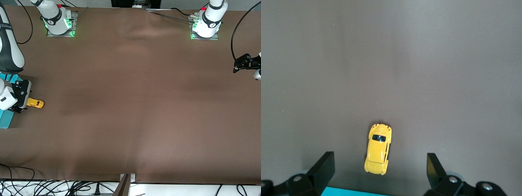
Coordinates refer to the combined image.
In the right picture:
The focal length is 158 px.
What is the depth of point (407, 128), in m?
0.330
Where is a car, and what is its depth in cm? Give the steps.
Pixel: (379, 149)
Edge pixels: (374, 174), (382, 124)
Size in pixels = √((382 − 374)² + (174 − 124)²) = 51 px
Actual size ≈ 10.4 cm
Distance from the camera = focal length × actual size / size in pixels = 158 × 10.4 / 51 = 32.2 cm
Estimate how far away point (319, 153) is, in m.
0.351
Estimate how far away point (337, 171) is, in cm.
35.3
